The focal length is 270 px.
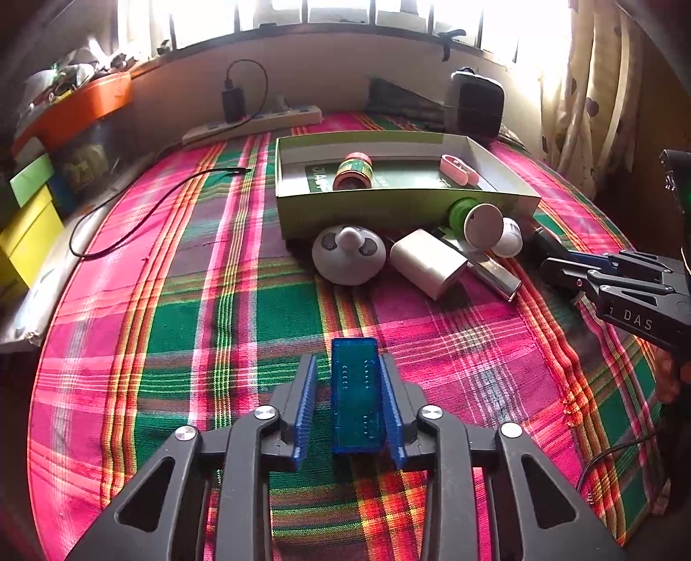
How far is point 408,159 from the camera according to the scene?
289 mm

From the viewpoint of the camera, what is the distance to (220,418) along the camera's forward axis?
4.32 inches

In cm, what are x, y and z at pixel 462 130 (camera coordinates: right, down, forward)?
(20.7, -28.8, 37.2)

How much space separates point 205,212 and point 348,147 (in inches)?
6.80

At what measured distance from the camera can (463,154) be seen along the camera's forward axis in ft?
0.981

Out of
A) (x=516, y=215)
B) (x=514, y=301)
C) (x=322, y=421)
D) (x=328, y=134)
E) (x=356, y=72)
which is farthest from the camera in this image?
(x=356, y=72)

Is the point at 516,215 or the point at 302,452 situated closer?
the point at 302,452

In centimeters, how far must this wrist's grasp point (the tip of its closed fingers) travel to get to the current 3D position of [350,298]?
4.2

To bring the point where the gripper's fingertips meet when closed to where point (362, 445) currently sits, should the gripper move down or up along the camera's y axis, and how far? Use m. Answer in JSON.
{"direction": "down", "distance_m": 0.028}

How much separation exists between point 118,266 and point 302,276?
7.07 inches

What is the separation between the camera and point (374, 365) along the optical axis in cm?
11.5

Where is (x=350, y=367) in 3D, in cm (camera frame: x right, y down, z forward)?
(0.3, 3.3, 11.4)

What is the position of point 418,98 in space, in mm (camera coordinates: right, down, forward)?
(155, -414, 439)

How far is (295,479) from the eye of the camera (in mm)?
94

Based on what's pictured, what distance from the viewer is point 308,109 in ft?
1.326

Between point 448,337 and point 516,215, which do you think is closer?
point 448,337

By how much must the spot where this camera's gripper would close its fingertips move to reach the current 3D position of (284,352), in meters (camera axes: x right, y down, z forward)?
(-0.032, -0.004, 0.004)

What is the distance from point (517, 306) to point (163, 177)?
0.439 m

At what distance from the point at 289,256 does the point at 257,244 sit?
30mm

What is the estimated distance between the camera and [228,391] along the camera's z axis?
11.9 centimetres

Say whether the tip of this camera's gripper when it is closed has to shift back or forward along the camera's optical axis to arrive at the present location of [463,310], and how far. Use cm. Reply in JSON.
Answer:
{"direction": "forward", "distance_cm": 2.2}

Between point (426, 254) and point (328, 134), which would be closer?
point (426, 254)

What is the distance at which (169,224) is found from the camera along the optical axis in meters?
0.213

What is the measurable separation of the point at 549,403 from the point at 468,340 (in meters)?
0.067

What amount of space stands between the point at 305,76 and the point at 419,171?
1.240 feet

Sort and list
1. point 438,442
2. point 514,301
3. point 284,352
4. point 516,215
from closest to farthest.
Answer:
point 438,442 → point 284,352 → point 514,301 → point 516,215

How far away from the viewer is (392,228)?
0.196 metres
